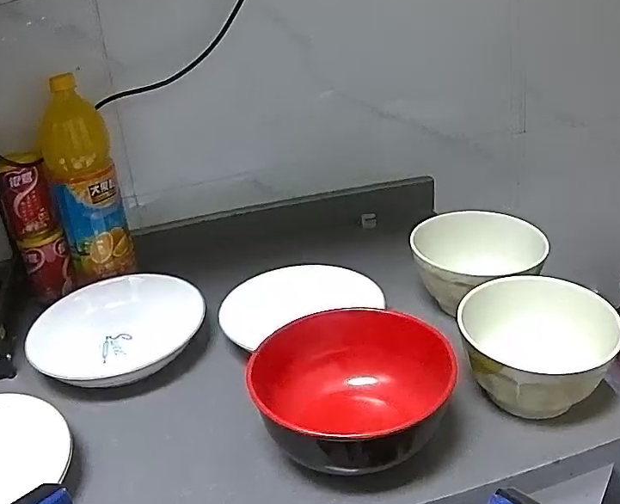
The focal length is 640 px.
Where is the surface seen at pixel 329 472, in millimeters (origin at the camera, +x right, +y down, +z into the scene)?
(15, 160, 446)

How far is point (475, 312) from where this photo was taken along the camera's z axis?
0.562m

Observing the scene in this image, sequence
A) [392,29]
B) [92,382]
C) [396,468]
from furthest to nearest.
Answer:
[392,29], [92,382], [396,468]

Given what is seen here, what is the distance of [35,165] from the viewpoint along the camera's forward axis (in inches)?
27.62

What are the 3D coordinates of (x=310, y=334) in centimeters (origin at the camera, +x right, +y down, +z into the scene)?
(0.0, 7.1, 54.8)

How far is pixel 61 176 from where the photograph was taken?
0.688m

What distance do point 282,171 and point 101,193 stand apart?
0.248m

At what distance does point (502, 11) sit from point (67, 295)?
2.290ft

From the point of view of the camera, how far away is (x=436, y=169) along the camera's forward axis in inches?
35.64

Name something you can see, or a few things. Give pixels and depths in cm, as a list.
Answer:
- cream bowl (540, 340): 57.8 cm
- red bowl (352, 383): 54.7 cm

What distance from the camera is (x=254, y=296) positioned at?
69.3 cm

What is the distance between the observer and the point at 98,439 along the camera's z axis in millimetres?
537

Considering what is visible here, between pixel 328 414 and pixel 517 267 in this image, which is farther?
pixel 517 267

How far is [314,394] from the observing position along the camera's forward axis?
53.9 centimetres

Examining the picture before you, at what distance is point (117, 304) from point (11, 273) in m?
0.150

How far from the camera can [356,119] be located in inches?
33.20

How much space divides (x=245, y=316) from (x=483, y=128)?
0.466 meters

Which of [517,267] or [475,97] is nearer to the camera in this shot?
[517,267]
